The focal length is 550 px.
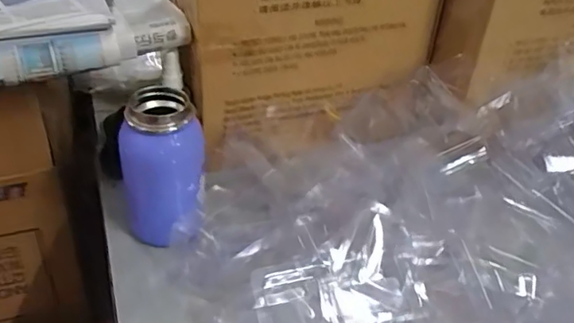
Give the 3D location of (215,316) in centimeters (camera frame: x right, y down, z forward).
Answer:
(-6.1, 13.2, 47.3)

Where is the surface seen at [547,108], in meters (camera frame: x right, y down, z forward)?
(0.317, -0.064, 0.674)

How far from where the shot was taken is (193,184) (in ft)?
1.662

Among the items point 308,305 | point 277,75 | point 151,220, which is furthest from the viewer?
point 277,75

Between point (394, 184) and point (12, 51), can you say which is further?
point (394, 184)

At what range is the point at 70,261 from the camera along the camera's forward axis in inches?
28.73

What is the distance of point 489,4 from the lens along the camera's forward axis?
22.72 inches

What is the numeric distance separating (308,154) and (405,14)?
19.4 centimetres

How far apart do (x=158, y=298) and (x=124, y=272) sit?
5.0cm

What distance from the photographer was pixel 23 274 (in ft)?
2.365

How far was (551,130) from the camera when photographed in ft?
1.944

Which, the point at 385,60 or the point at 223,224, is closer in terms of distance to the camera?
the point at 223,224

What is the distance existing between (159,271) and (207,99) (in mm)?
187

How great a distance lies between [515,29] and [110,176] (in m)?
0.474

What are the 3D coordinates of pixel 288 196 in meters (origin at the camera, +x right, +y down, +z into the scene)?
(0.001, 0.035, 0.565)

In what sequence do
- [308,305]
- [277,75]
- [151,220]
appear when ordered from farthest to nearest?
[277,75] > [151,220] > [308,305]

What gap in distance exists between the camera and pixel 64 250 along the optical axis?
716 millimetres

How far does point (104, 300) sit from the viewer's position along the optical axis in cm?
78.8

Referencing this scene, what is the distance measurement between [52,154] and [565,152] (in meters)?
0.581

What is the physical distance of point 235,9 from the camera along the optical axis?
1.742ft

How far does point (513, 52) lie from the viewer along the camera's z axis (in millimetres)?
625

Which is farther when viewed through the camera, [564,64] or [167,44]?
[564,64]

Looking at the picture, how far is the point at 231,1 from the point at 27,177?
0.317 meters
